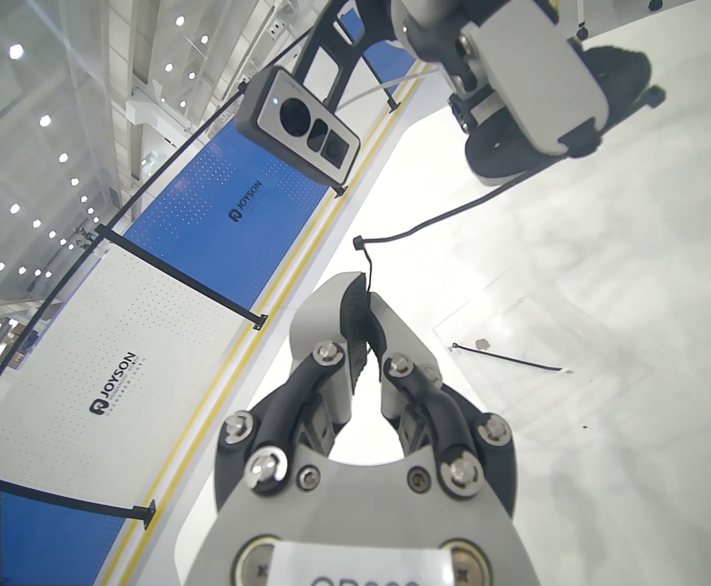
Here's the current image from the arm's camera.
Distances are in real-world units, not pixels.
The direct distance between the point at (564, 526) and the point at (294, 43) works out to 3028 mm.
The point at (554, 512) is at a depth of 155 mm.
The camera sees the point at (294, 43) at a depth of 2088 mm.
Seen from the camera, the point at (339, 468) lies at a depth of 62 mm.
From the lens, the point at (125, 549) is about 1597 mm away.
